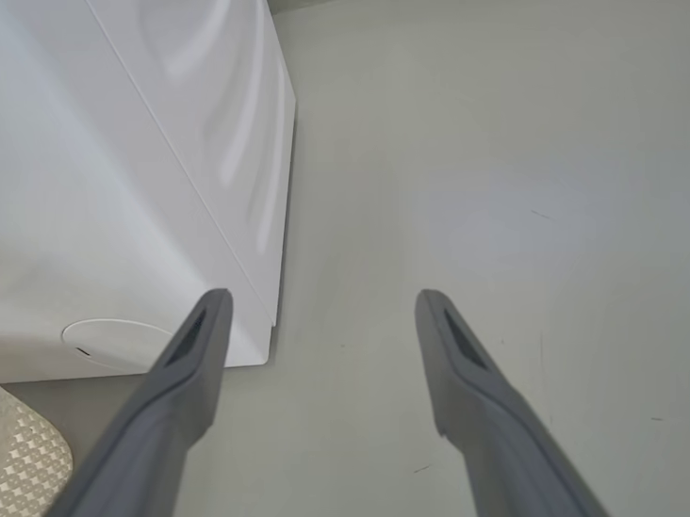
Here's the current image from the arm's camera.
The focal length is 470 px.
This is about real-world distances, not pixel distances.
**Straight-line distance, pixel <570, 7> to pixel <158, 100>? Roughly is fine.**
Approx. 61 centimeters

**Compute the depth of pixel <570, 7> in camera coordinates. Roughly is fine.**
Approx. 62 centimeters

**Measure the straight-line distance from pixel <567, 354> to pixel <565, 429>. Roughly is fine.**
Approx. 6 centimeters

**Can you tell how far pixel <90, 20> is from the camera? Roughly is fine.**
Approx. 19 centimeters

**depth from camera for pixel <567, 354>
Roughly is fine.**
Approx. 37 centimeters

